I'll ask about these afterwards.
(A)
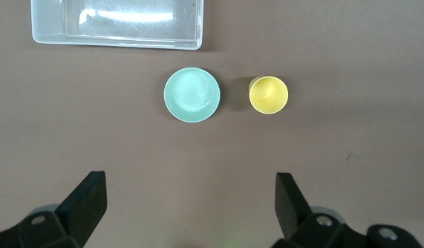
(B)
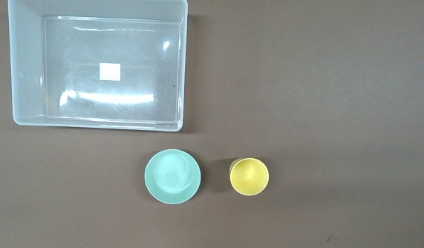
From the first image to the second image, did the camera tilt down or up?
up
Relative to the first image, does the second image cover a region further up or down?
up
